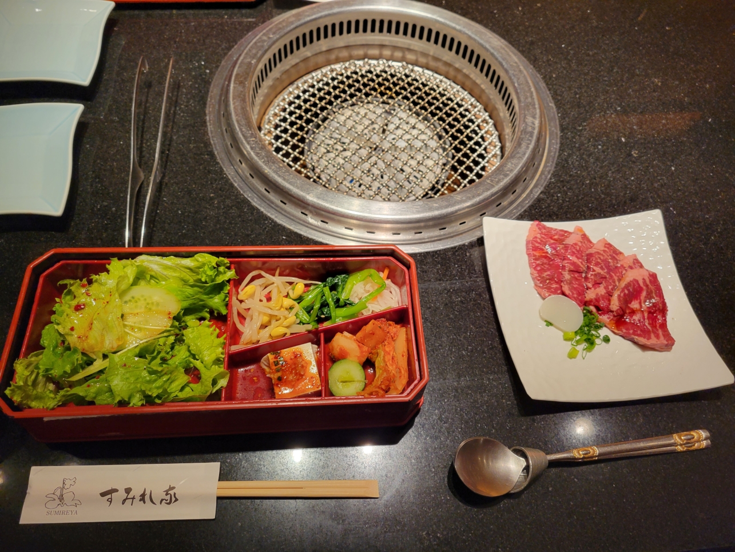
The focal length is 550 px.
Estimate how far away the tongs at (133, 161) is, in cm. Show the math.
Endpoints: (145, 61), (125, 247)
Actual span ≈ 16.8 cm
Span in pixels = √((145 - 125)² + (247 - 61)²) = 187 px
Distance from the camera = focal length × actual span / span in pixels = 550 × 16.8 / 187 = 49.4 cm
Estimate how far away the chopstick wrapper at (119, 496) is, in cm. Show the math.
Endpoints: (26, 495), (216, 490)
Actual span ≈ 12.9 cm
Span in pixels = √((216 - 26)² + (495 - 490)²) = 190 px
Distance from the camera = focal length × actual span / span in pixels = 550 × 12.9 / 190 = 37.3 cm
